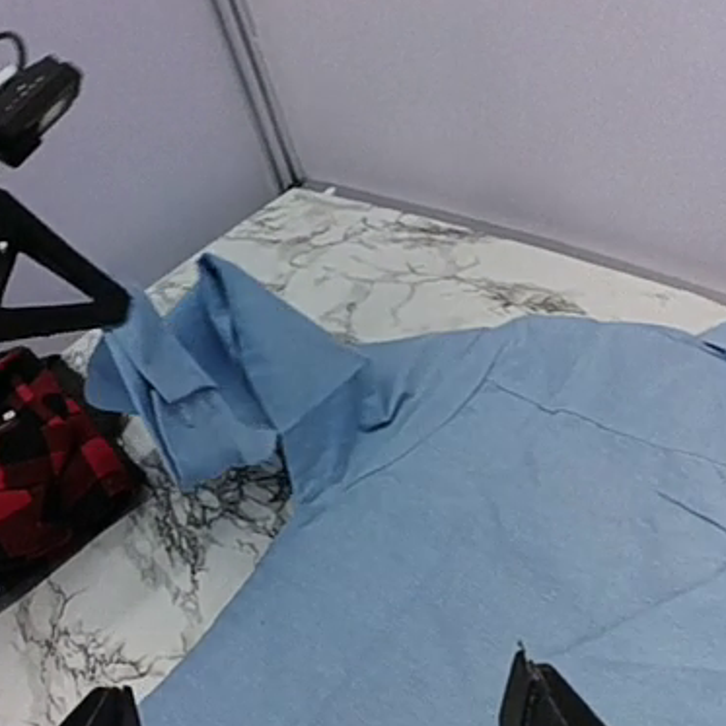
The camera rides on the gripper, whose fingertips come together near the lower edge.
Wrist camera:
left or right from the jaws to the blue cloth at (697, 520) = right
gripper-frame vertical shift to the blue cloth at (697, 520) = down 131 millimetres
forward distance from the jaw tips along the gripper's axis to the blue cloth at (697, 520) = 202 millimetres
